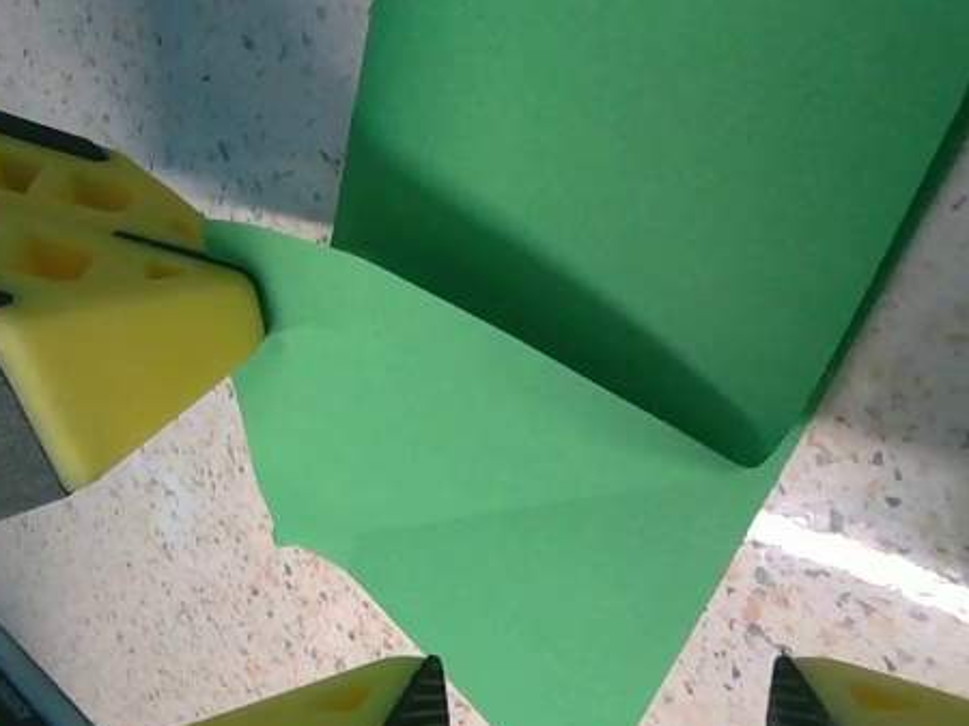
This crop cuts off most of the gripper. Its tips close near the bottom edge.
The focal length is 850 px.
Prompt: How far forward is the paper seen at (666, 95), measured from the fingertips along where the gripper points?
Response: Approx. 2.0 in

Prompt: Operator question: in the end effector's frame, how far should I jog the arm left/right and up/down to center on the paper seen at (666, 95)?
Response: 0.3 in to the right / 2.2 in up

